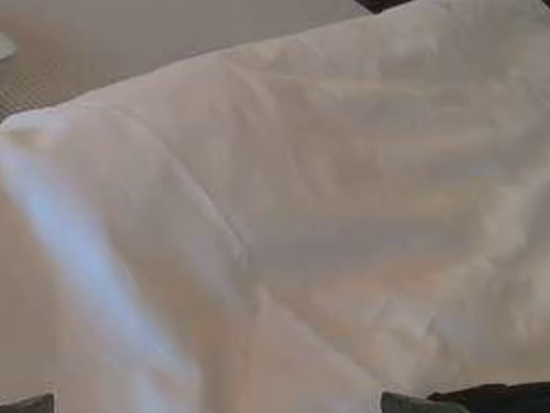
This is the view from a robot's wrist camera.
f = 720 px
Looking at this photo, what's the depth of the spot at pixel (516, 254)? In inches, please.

The spot at pixel (516, 254) sits about 24 inches away.

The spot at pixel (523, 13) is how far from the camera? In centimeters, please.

About 141 centimeters from the camera.

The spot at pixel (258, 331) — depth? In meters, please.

Depth: 0.38 meters.

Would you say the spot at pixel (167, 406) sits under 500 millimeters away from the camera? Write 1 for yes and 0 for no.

1

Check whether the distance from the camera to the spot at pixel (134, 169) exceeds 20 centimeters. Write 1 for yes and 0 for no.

1

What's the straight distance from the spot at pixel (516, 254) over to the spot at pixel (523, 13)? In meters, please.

Around 0.94 meters, point to point.

